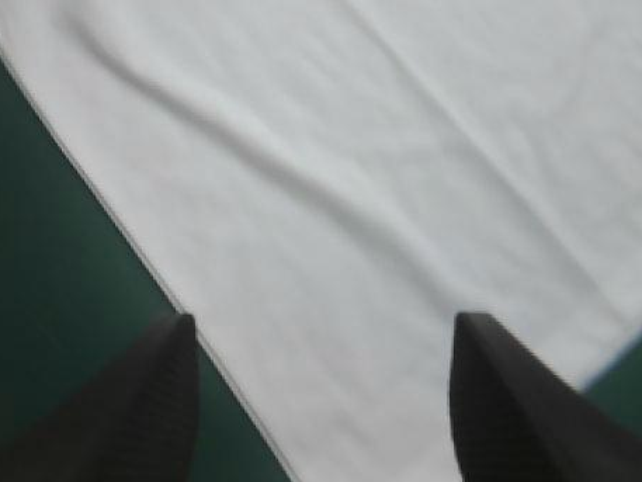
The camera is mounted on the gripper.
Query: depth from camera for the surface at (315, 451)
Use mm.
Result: It's roughly 291 millimeters from the lens.
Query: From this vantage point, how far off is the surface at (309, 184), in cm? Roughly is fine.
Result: Looks like 31 centimeters.
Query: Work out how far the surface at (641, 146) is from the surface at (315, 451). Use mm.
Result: I'd say 220 millimeters.
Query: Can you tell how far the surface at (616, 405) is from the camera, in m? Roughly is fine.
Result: Roughly 0.32 meters from the viewpoint.
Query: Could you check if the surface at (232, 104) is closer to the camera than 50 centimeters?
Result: yes
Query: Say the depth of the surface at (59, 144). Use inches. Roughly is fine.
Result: Approximately 12 inches.
